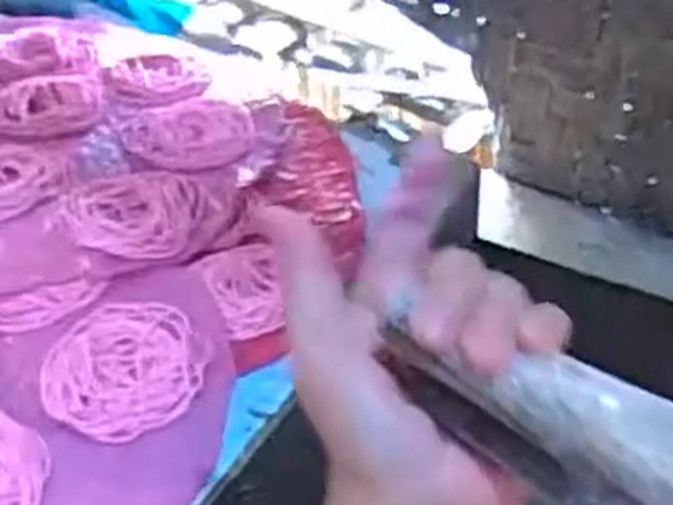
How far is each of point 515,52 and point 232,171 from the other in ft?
0.995

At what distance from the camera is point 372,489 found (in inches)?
13.37

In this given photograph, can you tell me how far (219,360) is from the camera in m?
0.561

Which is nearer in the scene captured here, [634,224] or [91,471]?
[91,471]

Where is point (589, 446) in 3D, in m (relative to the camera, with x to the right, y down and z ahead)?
(0.073, 0.056, 0.305)

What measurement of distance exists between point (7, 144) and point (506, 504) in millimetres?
462

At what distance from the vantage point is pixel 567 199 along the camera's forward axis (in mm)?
920

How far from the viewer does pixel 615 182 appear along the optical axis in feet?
2.898

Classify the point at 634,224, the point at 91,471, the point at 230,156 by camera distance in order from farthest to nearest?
1. the point at 634,224
2. the point at 230,156
3. the point at 91,471

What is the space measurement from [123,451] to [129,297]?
10.1 cm

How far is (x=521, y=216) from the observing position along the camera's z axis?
3.017 ft

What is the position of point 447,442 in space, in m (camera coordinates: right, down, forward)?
(0.036, 0.061, 0.347)

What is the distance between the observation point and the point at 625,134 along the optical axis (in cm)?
85.2

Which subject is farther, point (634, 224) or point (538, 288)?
point (634, 224)

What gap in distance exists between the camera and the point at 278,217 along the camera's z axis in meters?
0.364

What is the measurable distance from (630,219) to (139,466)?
514mm

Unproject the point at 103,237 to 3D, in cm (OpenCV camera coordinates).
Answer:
(-12.7, -0.9, 62.8)

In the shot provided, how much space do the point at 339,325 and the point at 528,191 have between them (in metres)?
0.611

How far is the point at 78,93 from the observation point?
2.460 ft

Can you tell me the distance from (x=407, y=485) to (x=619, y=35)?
0.559 m

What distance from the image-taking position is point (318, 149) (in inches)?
28.12

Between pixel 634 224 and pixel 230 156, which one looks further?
pixel 634 224

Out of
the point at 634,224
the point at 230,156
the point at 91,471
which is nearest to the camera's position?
the point at 91,471
